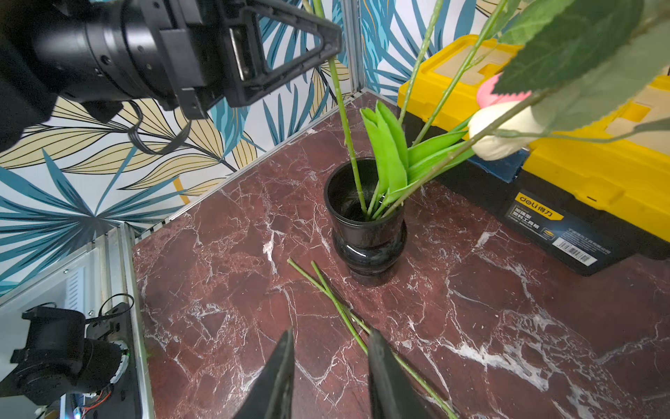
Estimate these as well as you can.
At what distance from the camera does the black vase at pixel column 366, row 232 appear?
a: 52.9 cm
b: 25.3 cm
b
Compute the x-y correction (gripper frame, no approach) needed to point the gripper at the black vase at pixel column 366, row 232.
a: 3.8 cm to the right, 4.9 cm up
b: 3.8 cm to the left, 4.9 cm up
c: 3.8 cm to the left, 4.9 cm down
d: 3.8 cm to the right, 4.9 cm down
d
